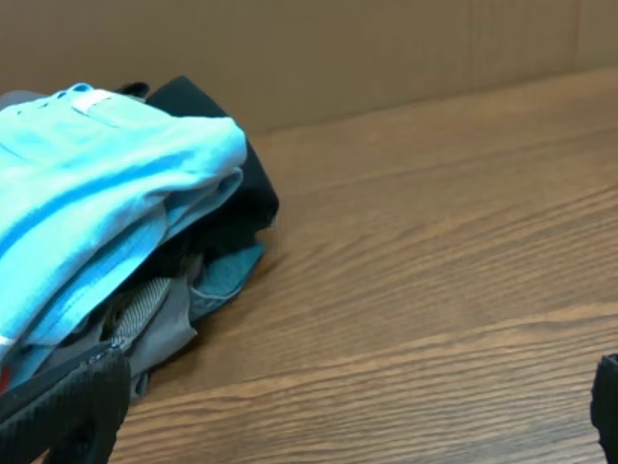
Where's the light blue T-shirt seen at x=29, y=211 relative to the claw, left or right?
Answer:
left
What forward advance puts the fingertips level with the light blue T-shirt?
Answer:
14.8 centimetres
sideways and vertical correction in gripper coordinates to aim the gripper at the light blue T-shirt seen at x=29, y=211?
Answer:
left 17.0 centimetres, down 4.3 centimetres
